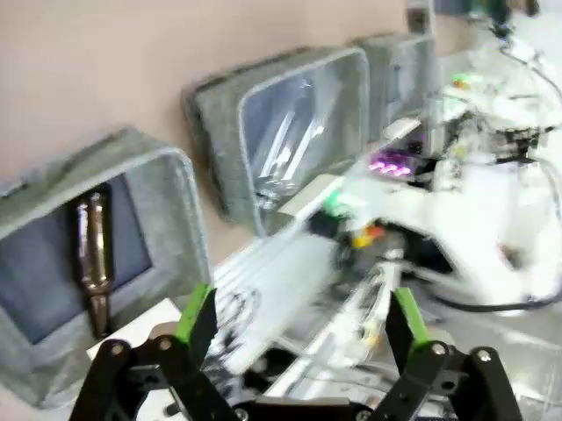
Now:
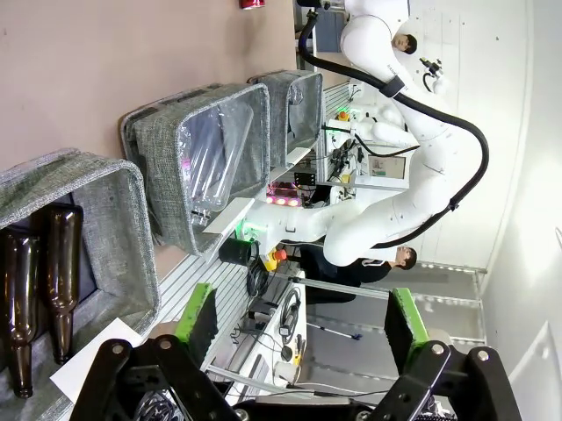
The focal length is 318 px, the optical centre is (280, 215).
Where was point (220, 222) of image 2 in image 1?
[296, 203]
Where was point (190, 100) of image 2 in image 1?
[265, 68]
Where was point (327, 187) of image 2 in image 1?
[433, 161]
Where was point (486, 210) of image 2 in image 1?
out of view
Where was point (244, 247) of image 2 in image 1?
[333, 222]
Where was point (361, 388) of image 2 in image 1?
hidden
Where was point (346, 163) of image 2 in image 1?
[459, 136]
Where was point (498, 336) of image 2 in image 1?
out of view
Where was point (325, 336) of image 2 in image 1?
hidden
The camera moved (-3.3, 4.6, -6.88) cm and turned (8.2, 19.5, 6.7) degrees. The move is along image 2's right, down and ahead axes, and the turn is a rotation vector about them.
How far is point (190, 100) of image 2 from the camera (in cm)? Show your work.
Same point in image 1: (265, 68)
Lens distortion: too large to triangulate
Estimated depth ≈ 45.1 cm
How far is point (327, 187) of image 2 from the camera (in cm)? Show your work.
Same point in image 1: (433, 161)
Lens distortion: too large to triangulate
Estimated depth ≈ 219.8 cm
